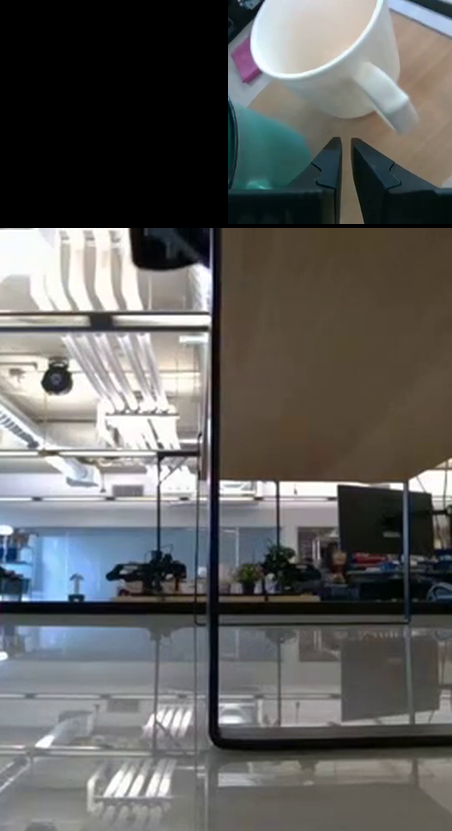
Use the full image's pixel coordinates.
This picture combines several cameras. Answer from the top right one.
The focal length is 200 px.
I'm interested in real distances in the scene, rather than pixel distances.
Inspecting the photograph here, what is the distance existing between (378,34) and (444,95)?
0.09 meters

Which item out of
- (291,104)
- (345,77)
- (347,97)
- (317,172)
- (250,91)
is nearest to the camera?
(317,172)

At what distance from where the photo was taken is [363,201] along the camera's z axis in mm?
87

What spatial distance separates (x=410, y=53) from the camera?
0.18m

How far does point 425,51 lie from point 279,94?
0.14 meters

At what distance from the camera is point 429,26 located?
177mm

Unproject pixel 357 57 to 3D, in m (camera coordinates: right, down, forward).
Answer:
(0.008, -0.026, 0.095)

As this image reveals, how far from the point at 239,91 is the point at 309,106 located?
13.41 inches

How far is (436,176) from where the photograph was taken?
0.14 m

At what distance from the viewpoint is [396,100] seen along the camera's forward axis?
0.294ft

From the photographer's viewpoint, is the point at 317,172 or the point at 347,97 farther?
the point at 347,97

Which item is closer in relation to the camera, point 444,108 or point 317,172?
point 317,172

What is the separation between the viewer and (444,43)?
0.551 ft

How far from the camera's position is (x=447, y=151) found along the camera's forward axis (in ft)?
0.47

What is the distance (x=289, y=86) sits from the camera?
112 millimetres

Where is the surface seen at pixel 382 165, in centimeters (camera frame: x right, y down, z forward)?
(1.5, 2.0, 7.4)

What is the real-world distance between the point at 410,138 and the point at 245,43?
494 millimetres
